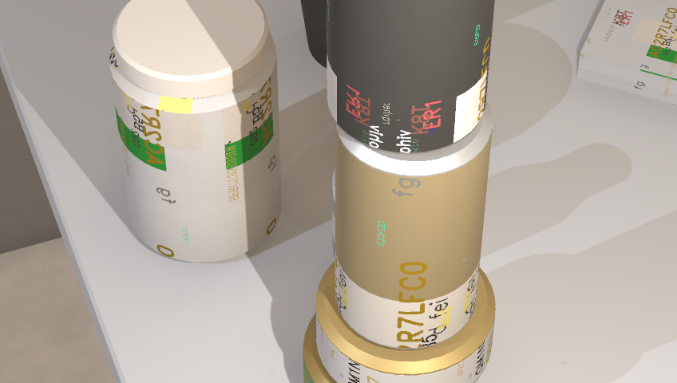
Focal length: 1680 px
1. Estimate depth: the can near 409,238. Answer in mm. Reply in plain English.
Around 709 mm.
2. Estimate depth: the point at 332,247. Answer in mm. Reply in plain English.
Around 906 mm.
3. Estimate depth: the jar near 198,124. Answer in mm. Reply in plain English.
Around 817 mm.
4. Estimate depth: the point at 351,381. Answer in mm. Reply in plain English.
Around 782 mm.
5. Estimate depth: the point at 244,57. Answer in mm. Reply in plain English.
Around 809 mm.
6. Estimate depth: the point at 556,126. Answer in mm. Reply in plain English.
Around 970 mm.
